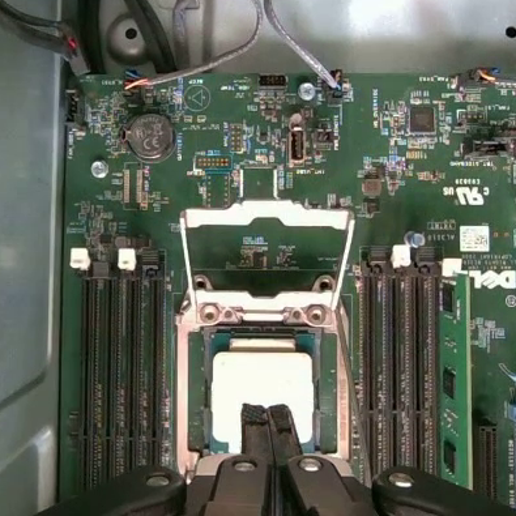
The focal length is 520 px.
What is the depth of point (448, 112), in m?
0.233
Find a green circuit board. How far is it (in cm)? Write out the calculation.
Pixel: (435, 160)
Edge pixels: (354, 469), (364, 74)
Size in the image = √((364 − 354)² + (469 − 74)²) = 395 px
Physical size ≈ 17.5 cm
Distance from the camera = focal length × physical size ÷ size in the image = 520 × 17.5 ÷ 395 = 23.0 cm
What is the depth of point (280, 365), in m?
0.220
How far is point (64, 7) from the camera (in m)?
0.237
